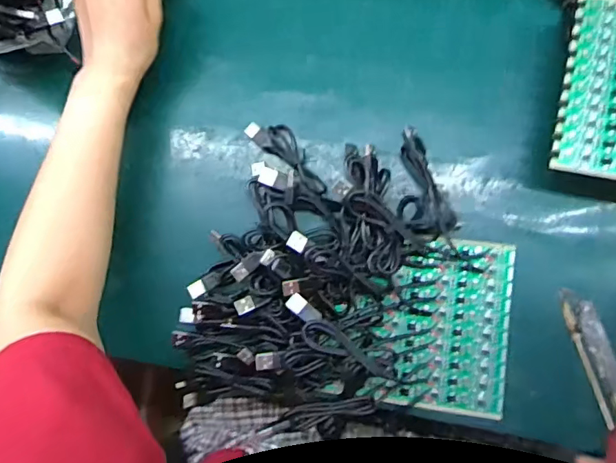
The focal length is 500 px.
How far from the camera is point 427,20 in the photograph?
453mm

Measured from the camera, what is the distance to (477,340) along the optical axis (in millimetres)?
416

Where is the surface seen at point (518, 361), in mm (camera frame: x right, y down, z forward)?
(176, 108, 414)

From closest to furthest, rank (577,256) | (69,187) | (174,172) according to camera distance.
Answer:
(69,187)
(577,256)
(174,172)

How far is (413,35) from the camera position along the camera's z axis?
452mm

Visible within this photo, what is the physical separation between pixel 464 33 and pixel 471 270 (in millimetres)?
215

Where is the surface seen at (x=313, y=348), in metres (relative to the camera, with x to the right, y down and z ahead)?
(0.004, 0.092, 0.389)

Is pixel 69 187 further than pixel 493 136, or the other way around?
pixel 493 136

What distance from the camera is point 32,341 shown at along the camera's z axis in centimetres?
30.0

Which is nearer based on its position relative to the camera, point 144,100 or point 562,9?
point 562,9

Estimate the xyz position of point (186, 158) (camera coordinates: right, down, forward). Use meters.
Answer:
(-0.115, -0.069, 0.468)

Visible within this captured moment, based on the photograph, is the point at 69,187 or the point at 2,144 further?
the point at 2,144

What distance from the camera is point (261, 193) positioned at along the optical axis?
43.1 cm

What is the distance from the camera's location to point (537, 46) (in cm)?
44.5

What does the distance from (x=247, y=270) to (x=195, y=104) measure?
0.18m

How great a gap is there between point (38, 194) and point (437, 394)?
0.35 metres

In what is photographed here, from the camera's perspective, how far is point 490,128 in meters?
0.44

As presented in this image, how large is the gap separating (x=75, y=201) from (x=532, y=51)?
0.41 meters

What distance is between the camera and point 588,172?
0.38m

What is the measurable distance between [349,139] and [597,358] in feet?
0.84

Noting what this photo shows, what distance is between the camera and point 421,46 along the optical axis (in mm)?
453

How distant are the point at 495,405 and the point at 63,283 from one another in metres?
0.35

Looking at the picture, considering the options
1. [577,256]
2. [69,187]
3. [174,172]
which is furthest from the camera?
[174,172]
